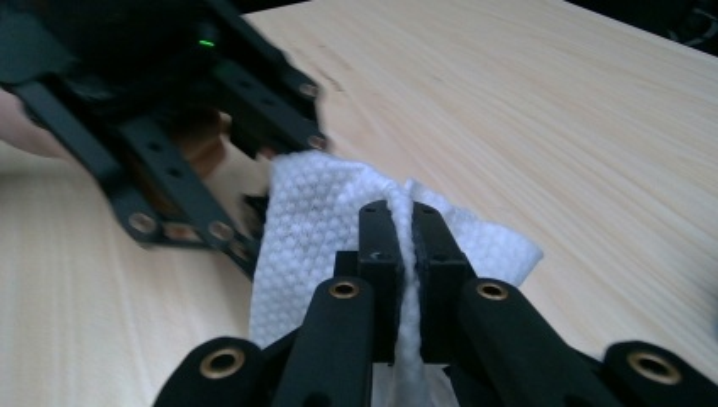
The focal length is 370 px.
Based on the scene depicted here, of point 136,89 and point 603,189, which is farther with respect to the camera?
point 603,189

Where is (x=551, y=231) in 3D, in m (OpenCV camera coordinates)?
(0.108, 0.016, 0.205)

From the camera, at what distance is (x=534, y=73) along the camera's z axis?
12.89 inches

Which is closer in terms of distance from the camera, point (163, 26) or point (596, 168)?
point (163, 26)

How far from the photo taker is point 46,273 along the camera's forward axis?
0.19 meters

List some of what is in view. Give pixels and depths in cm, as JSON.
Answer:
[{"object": "white wipe", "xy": [322, 211], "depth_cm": 11.0}]

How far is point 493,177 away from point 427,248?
0.572 ft

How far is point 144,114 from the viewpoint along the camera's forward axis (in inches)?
4.80

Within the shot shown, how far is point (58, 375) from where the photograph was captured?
153 millimetres

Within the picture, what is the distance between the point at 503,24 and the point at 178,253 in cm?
39.7

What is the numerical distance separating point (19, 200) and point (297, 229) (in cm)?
21.9

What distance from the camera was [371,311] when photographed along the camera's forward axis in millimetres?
63

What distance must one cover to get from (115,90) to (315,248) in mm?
81

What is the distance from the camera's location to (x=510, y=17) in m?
0.41

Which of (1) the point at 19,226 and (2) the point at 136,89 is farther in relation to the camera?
(1) the point at 19,226

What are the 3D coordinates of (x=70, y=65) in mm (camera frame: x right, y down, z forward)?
(-88, -42, 111)

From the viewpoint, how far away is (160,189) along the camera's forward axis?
0.384 ft

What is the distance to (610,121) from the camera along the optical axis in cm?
27.8
